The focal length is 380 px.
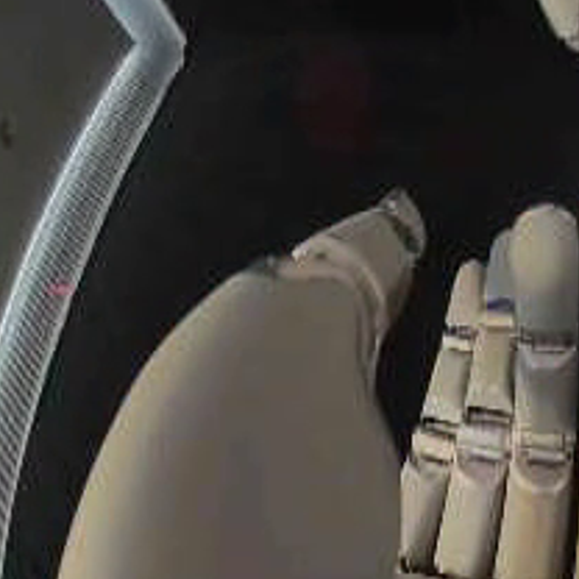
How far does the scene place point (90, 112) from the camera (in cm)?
136.3

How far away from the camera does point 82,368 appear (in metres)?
1.173

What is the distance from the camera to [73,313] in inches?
51.05

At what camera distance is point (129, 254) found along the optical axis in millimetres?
1265

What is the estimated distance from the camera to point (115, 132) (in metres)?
1.451

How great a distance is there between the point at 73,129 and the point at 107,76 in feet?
0.772

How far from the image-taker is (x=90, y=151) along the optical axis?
1.367m

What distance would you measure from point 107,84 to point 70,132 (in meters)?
0.230

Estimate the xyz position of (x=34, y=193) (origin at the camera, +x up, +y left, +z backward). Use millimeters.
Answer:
(287, 896, -1193)

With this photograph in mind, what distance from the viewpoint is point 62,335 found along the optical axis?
50.47 inches

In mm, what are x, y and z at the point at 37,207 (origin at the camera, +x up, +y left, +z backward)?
(249, 887, -1201)

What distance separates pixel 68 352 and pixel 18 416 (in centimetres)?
25.0

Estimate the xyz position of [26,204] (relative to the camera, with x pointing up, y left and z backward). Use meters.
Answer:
(0.254, 0.911, -1.166)

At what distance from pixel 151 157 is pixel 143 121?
204 mm

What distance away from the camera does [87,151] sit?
135.7 centimetres

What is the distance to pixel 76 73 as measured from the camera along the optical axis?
1.295 meters
